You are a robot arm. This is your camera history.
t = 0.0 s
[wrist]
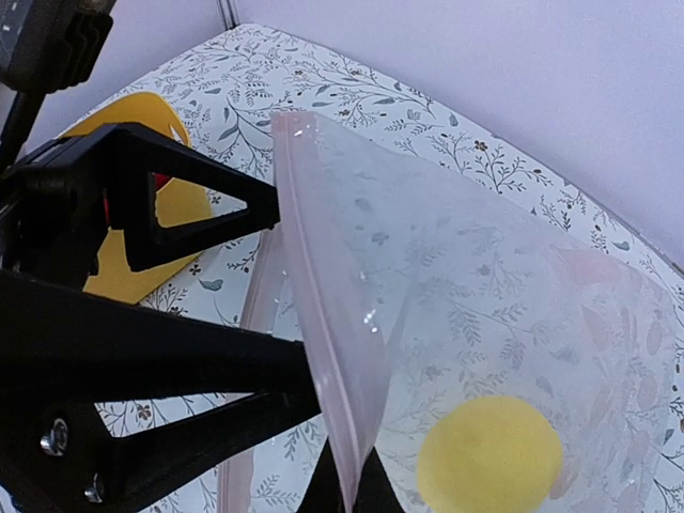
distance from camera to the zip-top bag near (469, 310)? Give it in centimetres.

The camera is 31.6cm from the zip-top bag near (469, 310).

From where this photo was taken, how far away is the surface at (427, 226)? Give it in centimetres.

Roughly 36.4cm.

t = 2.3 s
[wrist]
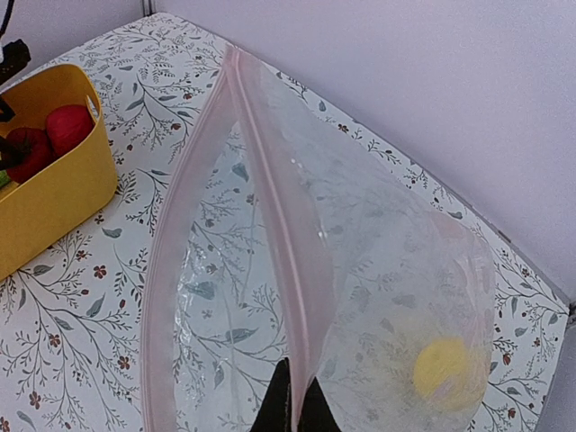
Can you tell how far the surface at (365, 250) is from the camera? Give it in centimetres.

34.8cm or so.

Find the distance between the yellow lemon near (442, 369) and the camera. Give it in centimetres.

Around 27.6cm.

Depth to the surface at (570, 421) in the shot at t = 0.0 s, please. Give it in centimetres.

The camera is 25.3cm from the surface at (570, 421) in the shot at t = 0.0 s.

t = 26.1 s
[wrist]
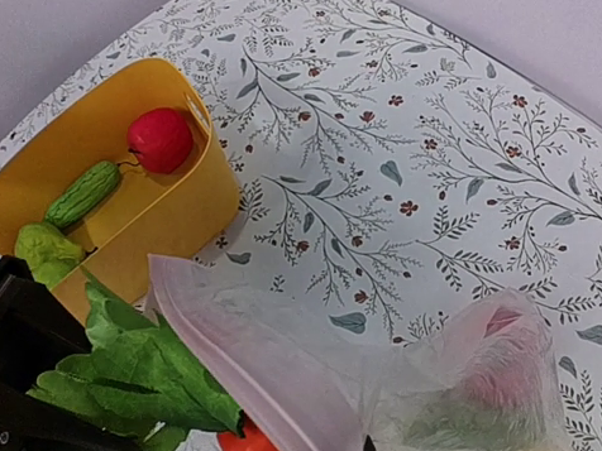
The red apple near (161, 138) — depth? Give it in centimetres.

I'd say 45.1cm.

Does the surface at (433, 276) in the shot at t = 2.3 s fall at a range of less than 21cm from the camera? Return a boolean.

False

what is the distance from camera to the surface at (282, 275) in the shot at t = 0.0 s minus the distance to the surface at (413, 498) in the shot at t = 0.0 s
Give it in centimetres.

Roughly 11.1cm.

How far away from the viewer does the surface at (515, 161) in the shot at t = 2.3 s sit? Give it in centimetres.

It's roughly 34.4cm from the lens.

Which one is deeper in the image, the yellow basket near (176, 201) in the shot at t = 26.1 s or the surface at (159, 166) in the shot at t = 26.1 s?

The surface at (159, 166) in the shot at t = 26.1 s is the farther one.

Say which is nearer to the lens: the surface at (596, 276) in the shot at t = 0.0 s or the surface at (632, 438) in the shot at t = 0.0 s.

The surface at (632, 438) in the shot at t = 0.0 s is closer to the camera.

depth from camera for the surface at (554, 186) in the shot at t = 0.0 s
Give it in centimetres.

Approximately 38.9cm.

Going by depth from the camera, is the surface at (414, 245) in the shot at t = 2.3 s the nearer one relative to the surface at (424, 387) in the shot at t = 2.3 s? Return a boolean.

False

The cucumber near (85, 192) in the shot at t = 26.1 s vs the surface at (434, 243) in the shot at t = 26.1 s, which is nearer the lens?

The closer one is the surface at (434, 243) in the shot at t = 26.1 s.

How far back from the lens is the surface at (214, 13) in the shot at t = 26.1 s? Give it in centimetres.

Estimated at 64.7cm.

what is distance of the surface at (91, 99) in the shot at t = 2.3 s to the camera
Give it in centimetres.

I'd estimate 30.2cm.

